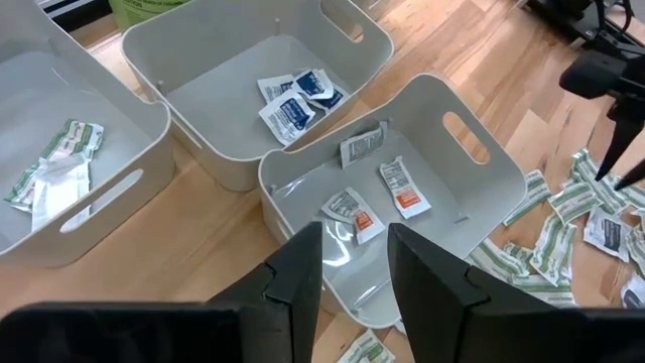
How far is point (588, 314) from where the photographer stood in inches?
1.39

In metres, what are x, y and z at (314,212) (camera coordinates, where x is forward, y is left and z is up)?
(0.297, 0.009, -0.026)

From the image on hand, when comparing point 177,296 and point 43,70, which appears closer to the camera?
point 177,296

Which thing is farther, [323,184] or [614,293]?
[614,293]

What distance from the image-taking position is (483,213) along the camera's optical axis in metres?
0.29

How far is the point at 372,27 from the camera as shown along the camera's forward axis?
30.2cm

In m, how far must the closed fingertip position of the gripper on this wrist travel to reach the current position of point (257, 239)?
0.18

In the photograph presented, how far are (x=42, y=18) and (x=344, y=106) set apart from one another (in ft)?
0.81

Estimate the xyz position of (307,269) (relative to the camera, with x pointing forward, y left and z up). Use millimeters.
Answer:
(76, 4, -20)

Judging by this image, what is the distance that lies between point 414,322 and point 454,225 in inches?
10.38

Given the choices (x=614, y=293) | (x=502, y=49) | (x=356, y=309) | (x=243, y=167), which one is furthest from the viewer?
(x=502, y=49)

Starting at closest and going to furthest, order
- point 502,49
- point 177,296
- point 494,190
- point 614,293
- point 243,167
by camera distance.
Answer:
point 243,167 → point 177,296 → point 494,190 → point 614,293 → point 502,49

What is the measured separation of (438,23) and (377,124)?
0.24 m

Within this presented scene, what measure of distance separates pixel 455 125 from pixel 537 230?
0.15 meters

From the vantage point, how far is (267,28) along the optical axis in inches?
13.80

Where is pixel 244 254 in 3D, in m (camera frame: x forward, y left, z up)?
(0.272, 0.067, -0.059)

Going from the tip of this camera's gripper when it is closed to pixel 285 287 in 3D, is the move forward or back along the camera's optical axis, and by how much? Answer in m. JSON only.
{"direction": "back", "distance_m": 0.046}

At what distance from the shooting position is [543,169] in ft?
1.29

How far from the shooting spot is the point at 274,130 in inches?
12.21

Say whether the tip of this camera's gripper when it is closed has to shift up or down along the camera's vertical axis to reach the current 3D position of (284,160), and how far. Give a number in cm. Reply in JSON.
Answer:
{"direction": "up", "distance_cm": 3.7}

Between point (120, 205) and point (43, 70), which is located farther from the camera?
point (43, 70)

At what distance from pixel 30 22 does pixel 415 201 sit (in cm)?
36.8

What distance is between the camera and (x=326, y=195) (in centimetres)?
30.7

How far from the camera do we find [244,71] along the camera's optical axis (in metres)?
0.34

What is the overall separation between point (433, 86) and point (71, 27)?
348 millimetres

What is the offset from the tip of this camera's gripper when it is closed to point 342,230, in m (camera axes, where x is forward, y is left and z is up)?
(0.188, -0.006, -0.023)

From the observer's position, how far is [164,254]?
256mm
